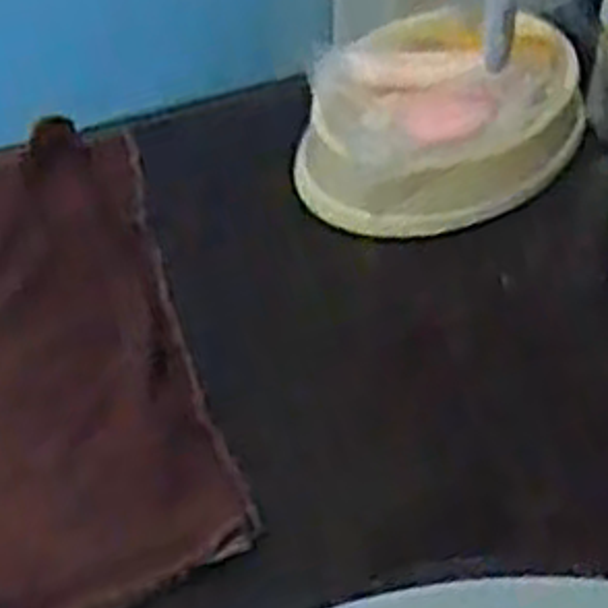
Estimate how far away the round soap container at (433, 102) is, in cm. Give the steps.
Endpoints: (302, 131), (584, 130)
Actual size ~ 13.7 cm
Size in the image = sqrt((584 - 302)**2 + (131 - 130)**2) = 282 px
Focal length ~ 1390 px
Depth = focal length * actual size / size in the image = 1390 * 13.7 / 282 = 67.5 cm
